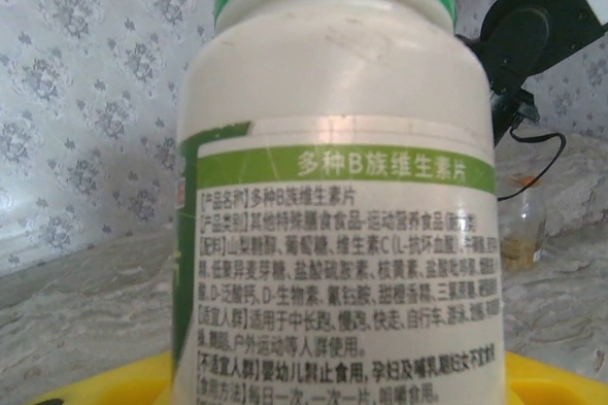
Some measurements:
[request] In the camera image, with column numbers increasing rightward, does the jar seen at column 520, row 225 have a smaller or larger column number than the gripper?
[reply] larger
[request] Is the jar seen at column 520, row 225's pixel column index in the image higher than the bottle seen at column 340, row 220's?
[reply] yes
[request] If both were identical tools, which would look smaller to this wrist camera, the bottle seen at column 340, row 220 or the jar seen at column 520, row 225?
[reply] the jar
